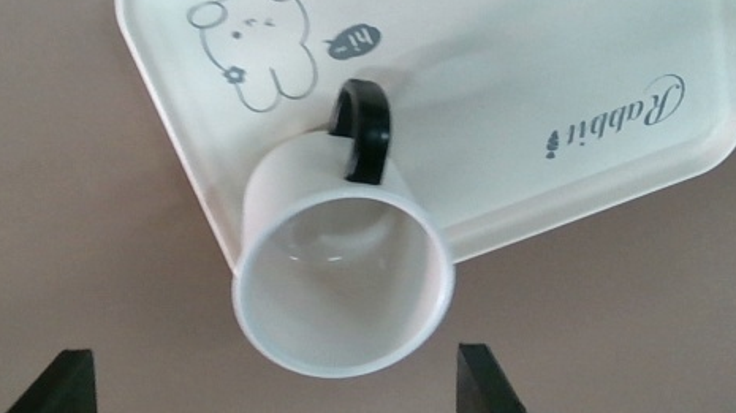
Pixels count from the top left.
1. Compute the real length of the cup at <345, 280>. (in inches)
From one end to the other, the cup at <345, 280> is roughly 4.6 in.
